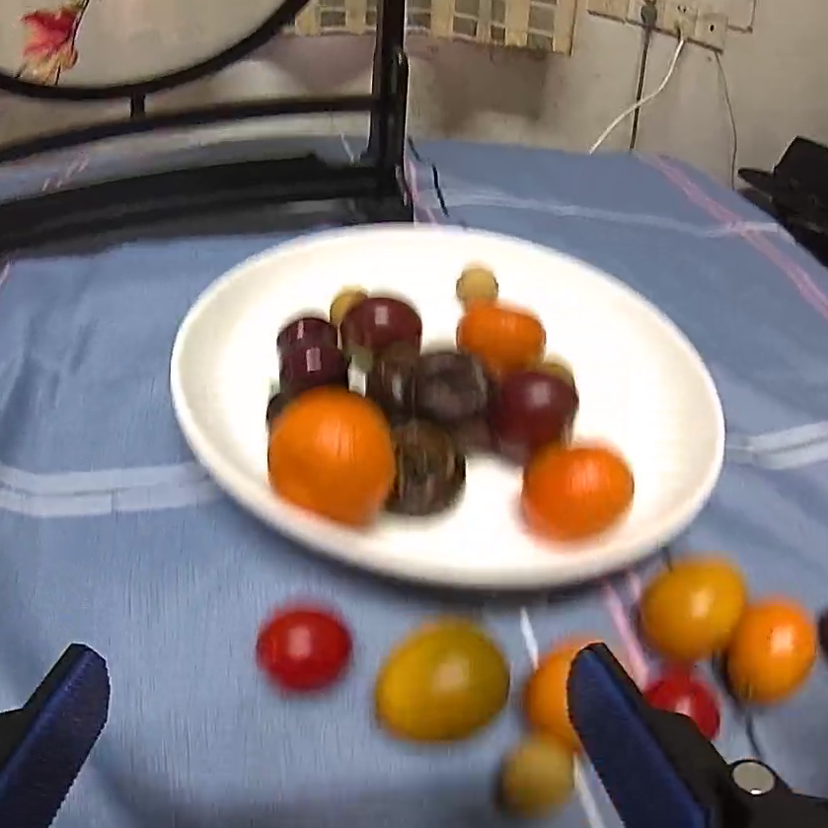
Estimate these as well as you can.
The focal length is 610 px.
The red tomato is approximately 3 cm in width.
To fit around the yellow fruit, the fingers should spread 4 cm.
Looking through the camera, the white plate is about 28 cm away.
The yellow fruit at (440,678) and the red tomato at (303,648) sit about 4 cm from each other.
